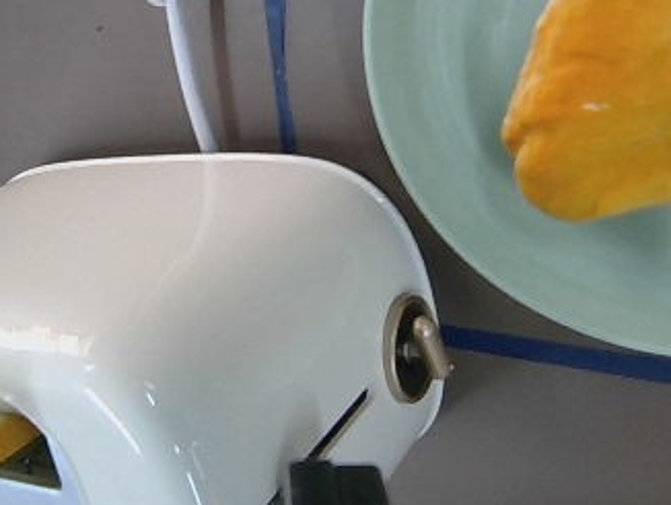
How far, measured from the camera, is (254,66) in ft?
1.256

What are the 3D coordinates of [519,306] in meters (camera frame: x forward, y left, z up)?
(0.374, -0.070, -0.020)

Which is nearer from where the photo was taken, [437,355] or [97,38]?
[437,355]

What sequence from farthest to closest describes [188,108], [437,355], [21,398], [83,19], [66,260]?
[83,19]
[188,108]
[437,355]
[66,260]
[21,398]

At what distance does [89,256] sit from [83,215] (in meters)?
0.045

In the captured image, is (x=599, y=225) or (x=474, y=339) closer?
(x=599, y=225)

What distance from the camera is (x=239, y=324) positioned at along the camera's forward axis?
0.937ft

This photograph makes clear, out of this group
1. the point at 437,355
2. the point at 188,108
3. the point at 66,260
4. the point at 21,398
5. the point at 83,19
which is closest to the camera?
the point at 21,398

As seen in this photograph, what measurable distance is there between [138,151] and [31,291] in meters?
0.143

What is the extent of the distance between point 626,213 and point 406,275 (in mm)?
80

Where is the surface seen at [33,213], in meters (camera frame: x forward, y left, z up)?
(0.377, 0.121, 0.015)

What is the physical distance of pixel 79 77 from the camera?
1.411 ft

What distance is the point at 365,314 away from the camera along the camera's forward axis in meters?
0.329

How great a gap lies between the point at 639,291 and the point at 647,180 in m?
0.054

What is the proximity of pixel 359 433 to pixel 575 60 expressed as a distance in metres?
0.140

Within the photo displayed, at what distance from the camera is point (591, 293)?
0.338 m

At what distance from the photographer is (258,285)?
0.300 m

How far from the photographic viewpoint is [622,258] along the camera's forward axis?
0.336 meters

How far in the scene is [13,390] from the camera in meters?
0.274

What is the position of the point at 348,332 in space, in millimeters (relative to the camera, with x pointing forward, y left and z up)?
(320, -4, -26)

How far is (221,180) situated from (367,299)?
3.12 inches

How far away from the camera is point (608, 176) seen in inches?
11.71

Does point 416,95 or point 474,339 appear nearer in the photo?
point 416,95
